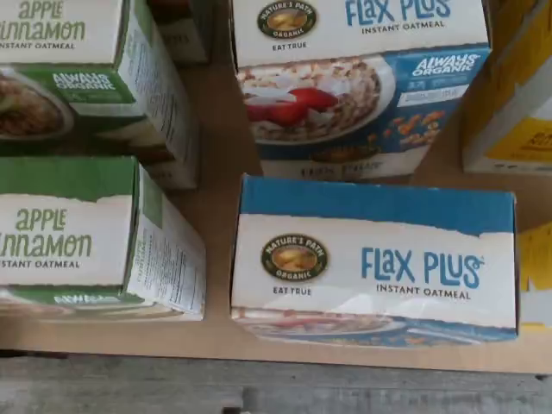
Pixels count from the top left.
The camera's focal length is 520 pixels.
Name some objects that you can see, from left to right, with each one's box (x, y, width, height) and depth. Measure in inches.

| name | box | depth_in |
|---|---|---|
| green oatmeal box | [0, 0, 198, 189] | 10.3 |
| green oatmeal box | [0, 157, 206, 165] | 9.2 |
| blue oatmeal box | [231, 177, 287, 171] | 8.9 |
| blue oatmeal box | [231, 0, 259, 180] | 10.9 |
| yellow box | [462, 0, 90, 175] | 14.1 |

